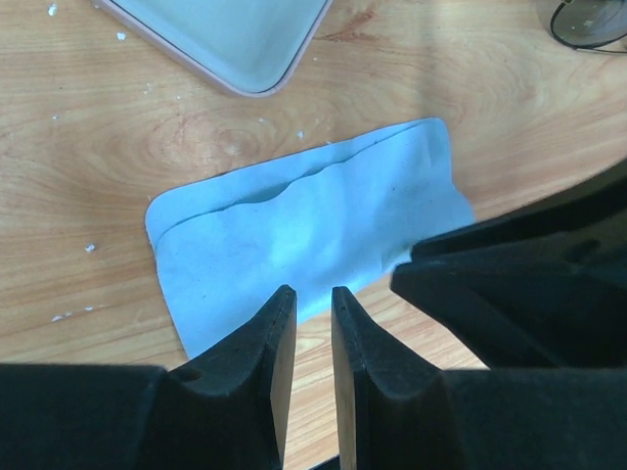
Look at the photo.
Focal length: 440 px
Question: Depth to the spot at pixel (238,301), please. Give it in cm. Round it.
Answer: ~17 centimetres.

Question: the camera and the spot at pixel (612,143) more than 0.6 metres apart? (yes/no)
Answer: No.

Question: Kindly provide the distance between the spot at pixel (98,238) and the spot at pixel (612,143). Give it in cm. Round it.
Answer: ~29 centimetres.

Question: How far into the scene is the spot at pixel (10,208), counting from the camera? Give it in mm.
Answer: ~130 millimetres.

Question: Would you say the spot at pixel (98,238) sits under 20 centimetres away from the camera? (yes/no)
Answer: Yes.

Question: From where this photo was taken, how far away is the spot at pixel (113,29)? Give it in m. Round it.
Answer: ~0.13 metres.

